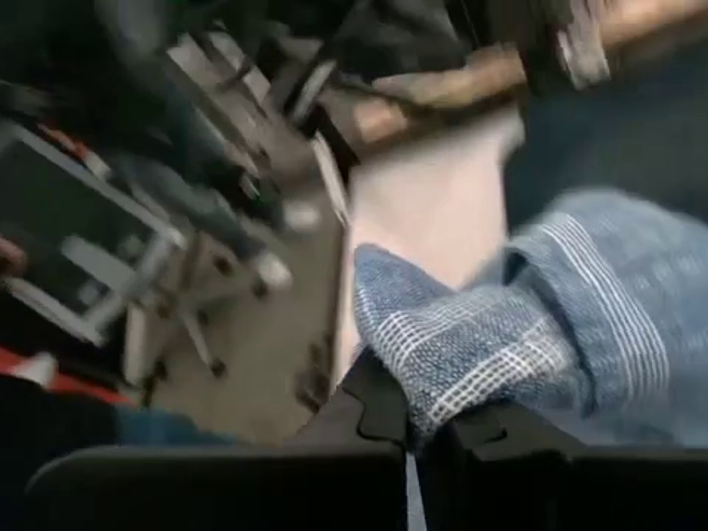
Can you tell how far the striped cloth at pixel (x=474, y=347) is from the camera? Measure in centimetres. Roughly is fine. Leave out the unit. 8
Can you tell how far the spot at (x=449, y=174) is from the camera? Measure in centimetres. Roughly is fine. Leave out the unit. 76
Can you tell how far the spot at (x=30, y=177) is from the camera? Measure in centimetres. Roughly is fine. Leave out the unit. 155
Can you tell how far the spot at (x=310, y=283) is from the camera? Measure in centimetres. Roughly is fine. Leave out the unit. 202
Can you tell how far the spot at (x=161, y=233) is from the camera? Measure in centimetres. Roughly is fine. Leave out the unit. 182
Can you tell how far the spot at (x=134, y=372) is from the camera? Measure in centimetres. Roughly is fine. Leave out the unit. 233
